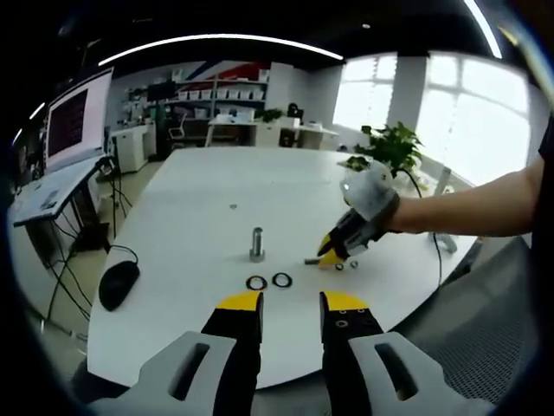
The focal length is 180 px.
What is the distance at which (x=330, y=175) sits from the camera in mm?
842

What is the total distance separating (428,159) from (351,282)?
262.1 cm

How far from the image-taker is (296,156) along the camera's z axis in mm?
1074

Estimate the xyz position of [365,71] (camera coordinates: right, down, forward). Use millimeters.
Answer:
(1613, -2940, 2775)

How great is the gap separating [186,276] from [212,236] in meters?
0.120

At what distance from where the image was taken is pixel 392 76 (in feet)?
7.220

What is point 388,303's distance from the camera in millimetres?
276

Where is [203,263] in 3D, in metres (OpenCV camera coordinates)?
(-0.161, 0.100, 0.309)

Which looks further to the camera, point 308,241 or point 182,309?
point 308,241

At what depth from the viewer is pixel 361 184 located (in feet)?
0.791

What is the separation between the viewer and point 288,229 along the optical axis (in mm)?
442

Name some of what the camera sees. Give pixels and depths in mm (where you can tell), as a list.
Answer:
- black mouse (119, 284)
- stud (257, 244): 331 mm

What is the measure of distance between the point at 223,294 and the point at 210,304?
3.0 centimetres

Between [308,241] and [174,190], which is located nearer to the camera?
[308,241]

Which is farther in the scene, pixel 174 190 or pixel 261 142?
pixel 261 142

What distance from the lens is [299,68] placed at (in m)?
4.374

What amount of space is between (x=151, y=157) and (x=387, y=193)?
4102 millimetres

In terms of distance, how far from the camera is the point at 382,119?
2.681 metres
